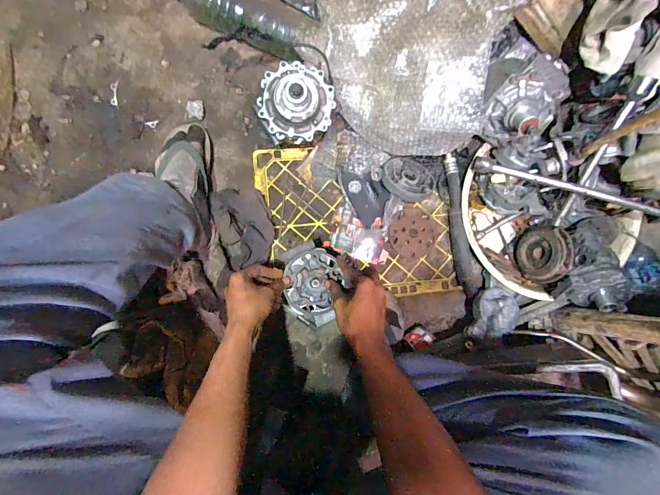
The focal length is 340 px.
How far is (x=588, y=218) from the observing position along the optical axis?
27.91 inches

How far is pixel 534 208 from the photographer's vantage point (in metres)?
0.667

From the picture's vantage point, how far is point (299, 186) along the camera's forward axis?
2.321 ft

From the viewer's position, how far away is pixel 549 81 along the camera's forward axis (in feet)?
1.918

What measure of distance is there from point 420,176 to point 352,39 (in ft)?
0.947

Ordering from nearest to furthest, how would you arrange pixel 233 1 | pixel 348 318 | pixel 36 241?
pixel 36 241 → pixel 348 318 → pixel 233 1

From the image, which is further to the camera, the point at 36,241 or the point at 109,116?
the point at 109,116

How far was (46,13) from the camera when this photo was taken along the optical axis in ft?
2.185

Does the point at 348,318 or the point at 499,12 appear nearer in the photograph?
the point at 348,318

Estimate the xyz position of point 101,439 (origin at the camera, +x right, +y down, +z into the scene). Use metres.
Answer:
(-0.196, 0.165, 0.293)

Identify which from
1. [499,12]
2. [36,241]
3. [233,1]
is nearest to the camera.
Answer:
[36,241]

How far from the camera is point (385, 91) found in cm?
64.0

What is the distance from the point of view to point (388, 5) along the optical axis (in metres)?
0.620

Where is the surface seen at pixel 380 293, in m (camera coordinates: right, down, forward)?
(0.075, 0.069, 0.508)

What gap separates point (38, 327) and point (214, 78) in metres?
0.591

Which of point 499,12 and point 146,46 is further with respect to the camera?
point 146,46

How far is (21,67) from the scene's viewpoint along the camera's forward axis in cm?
66.5

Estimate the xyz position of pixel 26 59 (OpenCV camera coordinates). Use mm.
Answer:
(-592, -366, 666)

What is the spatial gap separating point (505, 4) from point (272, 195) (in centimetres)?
50.9

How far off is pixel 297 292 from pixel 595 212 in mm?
664

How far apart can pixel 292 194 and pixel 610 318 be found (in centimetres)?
62.4

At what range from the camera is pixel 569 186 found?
24.34 inches

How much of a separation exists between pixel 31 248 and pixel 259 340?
1.428ft
